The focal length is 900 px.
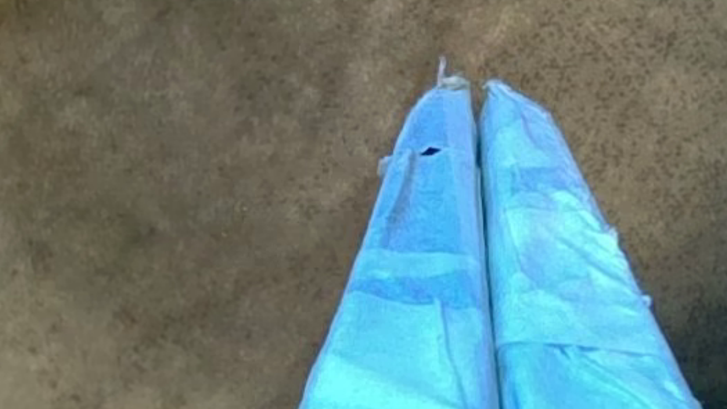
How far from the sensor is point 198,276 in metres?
0.565

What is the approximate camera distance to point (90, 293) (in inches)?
22.49

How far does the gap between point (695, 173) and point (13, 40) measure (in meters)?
0.415

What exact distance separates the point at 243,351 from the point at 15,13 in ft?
0.814

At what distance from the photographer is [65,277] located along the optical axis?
56.9 cm

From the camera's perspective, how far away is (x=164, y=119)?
537 millimetres

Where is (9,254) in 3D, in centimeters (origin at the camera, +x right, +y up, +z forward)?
(-22.2, -3.1, 56.6)

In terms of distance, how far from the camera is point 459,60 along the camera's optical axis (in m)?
0.519

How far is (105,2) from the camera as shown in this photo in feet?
1.702

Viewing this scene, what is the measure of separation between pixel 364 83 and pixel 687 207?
0.210 meters

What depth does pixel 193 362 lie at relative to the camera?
1.910 ft

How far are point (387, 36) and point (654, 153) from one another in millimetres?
175

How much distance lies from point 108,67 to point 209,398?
221mm

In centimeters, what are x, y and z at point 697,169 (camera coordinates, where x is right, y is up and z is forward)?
(20.2, 2.1, 53.2)

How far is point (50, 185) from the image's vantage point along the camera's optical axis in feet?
1.811

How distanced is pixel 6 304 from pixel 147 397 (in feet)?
0.352

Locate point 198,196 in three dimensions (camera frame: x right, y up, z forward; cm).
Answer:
(-10.1, 0.6, 55.0)

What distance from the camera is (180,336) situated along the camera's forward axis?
577 millimetres
